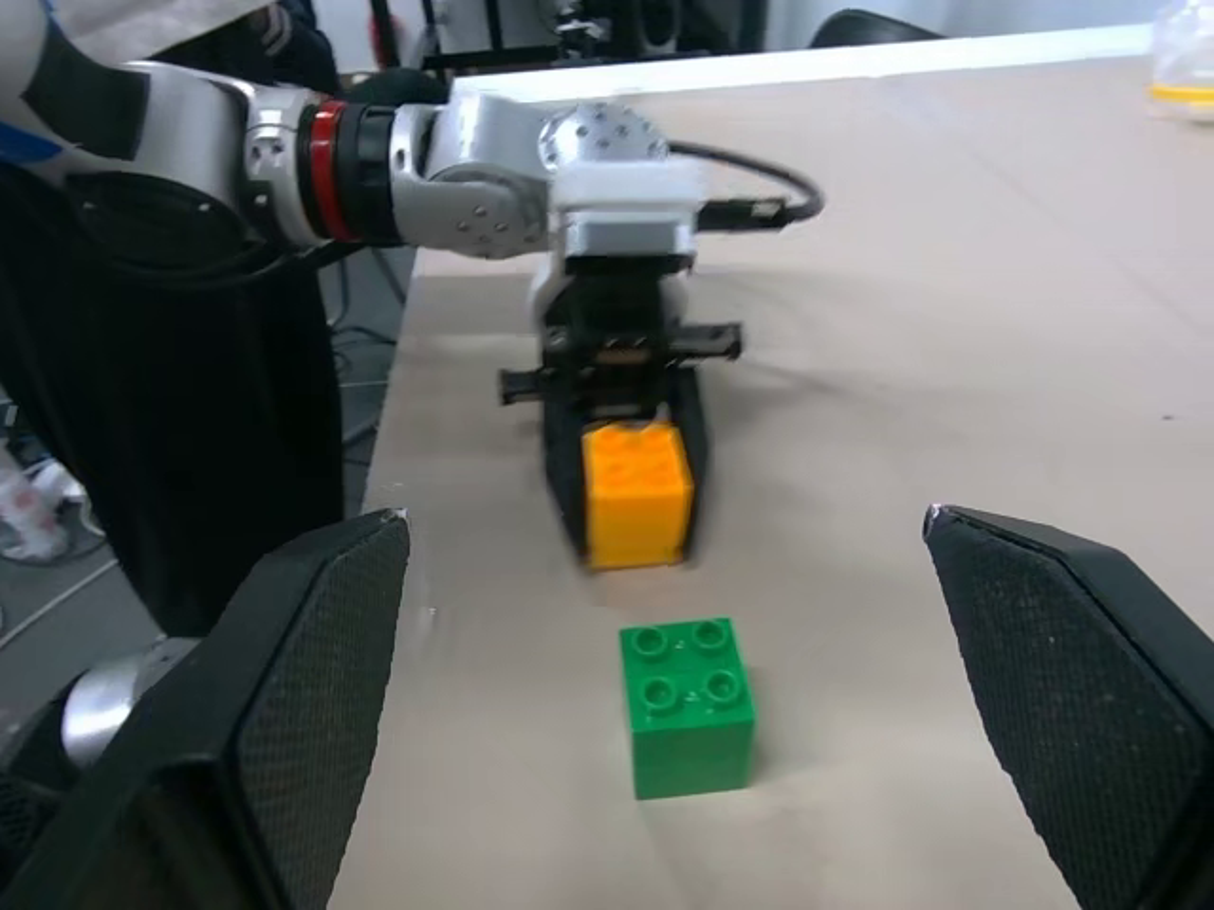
What does the green cube measure lengthwise (centimetres)? -> 4.4
Measured side to side, is the green cube larger than 6.7 cm? (yes/no) -> no
